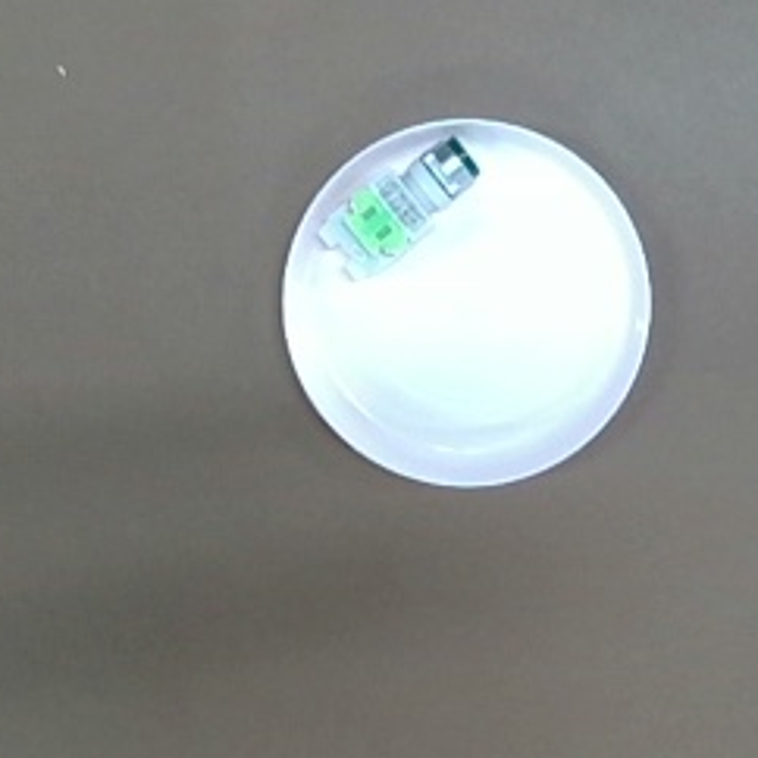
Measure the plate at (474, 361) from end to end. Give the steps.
True span ≈ 18.5 cm
Edge pixels: (466, 120), (466, 487)
Span in pixels = 487 - 120 = 367 px
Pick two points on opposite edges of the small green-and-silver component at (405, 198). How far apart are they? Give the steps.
True span ≈ 7.9 cm
Edge pixels: (344, 254), (463, 147)
Span in pixels = √((463 - 344)² + (254 - 147)²) = 160 px
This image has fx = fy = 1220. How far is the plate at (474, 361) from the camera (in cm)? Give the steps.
Distance = focal length · true span / span in pixels = 1220 · 18.5 / 367 = 61.5 cm
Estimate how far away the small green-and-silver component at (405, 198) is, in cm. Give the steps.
Distance = focal length · true span / span in pixels = 1220 · 7.9 / 160 = 60.2 cm
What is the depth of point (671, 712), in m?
0.65
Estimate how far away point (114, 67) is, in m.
0.61
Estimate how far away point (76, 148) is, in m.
0.62
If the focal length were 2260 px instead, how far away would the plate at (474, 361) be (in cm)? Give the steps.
Distance = focal length · true span / span in pixels = 2260 · 18.5 / 367 = 113.9 cm
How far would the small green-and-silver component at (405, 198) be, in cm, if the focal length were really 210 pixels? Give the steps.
Distance = focal length · true span / span in pixels = 210 · 7.9 / 160 = 10.4 cm
